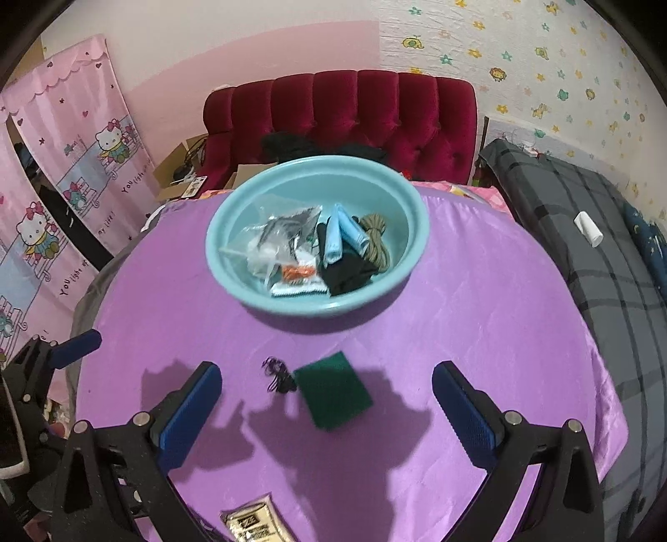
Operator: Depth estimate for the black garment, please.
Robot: The depth is 0.305 m.
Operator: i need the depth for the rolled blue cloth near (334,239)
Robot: Maybe 0.294 m.
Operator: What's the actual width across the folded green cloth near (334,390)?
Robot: 0.064 m, roughly.
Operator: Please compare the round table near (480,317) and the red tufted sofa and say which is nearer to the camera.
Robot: The round table is nearer.
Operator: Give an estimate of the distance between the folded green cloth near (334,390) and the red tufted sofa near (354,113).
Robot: The distance is about 1.064 m.
